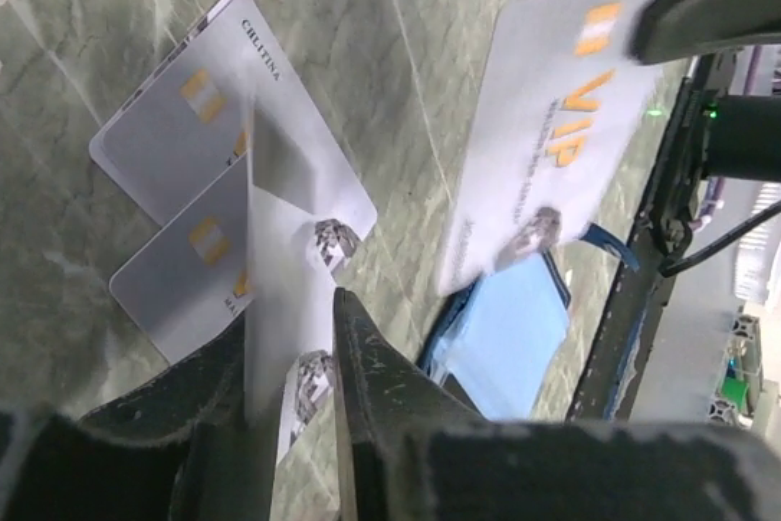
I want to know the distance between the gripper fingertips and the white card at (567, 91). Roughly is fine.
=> About 8 cm from the white card at (567, 91).
